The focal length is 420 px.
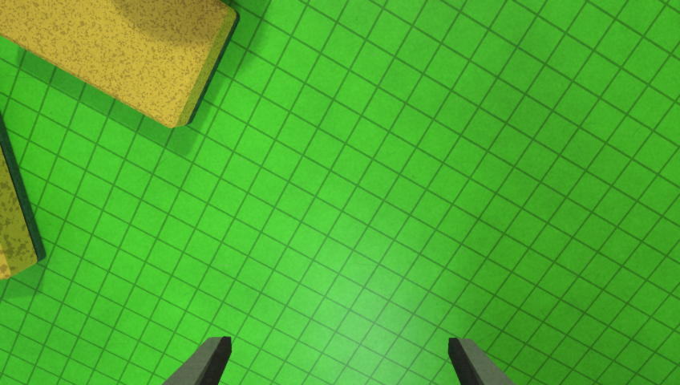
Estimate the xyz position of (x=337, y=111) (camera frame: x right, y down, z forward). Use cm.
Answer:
(-0.1, -4.2, 21.9)

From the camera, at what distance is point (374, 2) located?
8.08 inches

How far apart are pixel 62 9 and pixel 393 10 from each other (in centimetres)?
15.3

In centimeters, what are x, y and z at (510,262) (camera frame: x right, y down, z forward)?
(9.6, 4.0, 23.5)

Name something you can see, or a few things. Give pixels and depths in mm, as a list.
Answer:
- sponge [130, 47]: 191 mm

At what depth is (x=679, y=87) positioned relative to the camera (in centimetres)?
21.0

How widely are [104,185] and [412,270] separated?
17.9cm

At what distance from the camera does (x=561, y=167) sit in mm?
221

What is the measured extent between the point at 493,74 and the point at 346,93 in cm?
7.5

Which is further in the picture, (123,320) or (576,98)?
(123,320)

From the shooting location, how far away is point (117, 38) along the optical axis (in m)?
0.19

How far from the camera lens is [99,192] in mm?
234

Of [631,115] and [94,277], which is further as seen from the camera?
[94,277]

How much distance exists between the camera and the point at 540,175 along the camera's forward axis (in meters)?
0.22

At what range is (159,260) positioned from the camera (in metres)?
0.24

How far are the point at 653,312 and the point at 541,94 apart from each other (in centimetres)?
14.4

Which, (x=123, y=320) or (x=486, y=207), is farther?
(x=123, y=320)

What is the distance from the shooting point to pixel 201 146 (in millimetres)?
226
